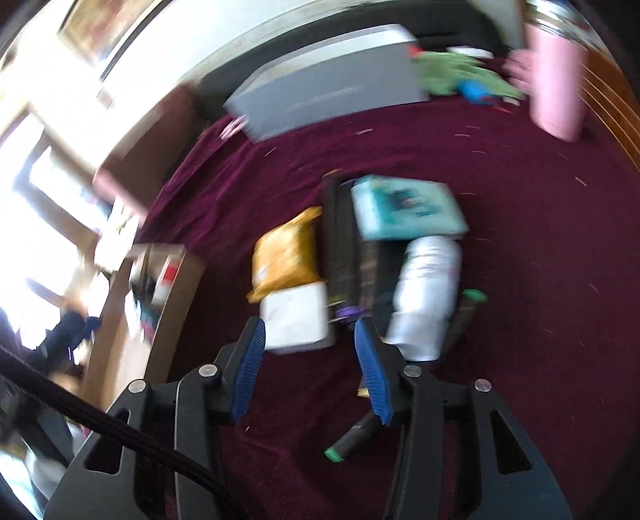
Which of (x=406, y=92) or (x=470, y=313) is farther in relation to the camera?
(x=406, y=92)

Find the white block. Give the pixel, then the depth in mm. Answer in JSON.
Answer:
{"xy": [298, 322], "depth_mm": 183}

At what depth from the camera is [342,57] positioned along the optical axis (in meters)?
0.237

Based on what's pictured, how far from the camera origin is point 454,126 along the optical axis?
0.775 ft

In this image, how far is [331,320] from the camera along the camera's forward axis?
17.5 centimetres

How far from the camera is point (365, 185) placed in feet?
0.640

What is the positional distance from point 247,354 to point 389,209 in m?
0.146

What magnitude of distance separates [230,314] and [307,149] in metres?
0.245

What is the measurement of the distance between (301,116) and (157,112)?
1416mm

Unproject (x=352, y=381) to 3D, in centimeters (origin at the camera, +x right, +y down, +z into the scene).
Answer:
(3.3, 8.7, 16.5)

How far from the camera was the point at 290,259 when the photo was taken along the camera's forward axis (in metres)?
0.208

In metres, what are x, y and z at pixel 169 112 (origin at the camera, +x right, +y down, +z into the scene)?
(-0.901, -0.981, 1.204)

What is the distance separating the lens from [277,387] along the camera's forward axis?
186 mm

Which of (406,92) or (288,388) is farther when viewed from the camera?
(406,92)

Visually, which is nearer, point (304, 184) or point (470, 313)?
point (470, 313)

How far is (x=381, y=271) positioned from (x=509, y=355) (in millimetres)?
119

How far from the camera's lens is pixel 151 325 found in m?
0.244

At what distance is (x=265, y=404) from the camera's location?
18.2 cm
